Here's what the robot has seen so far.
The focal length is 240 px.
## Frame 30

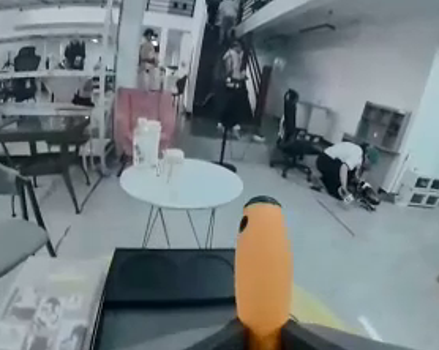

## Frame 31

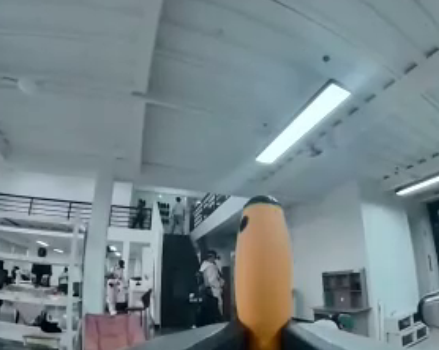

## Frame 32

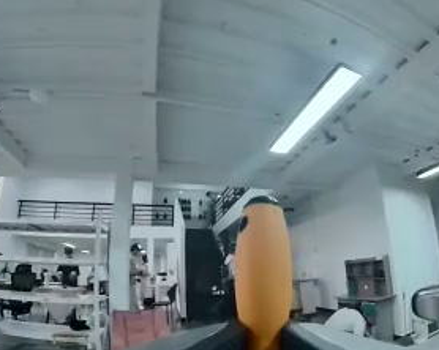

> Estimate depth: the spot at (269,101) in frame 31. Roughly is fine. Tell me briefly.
Approximately 2.3 meters.
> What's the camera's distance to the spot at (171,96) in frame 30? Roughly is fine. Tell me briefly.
3.0 meters or so.
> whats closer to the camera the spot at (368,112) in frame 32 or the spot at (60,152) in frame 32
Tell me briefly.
The spot at (368,112) in frame 32 is nearer the lens.
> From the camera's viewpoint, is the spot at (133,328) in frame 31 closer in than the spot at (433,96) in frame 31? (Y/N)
N
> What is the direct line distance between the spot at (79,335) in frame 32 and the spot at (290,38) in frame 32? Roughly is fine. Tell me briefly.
Around 3.5 meters, point to point.
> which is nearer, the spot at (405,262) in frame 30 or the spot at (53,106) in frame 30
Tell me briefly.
The spot at (405,262) in frame 30.
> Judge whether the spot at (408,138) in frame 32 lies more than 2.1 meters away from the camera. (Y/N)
Y
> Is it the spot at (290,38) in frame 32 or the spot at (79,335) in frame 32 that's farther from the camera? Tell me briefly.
The spot at (79,335) in frame 32, I'd say.
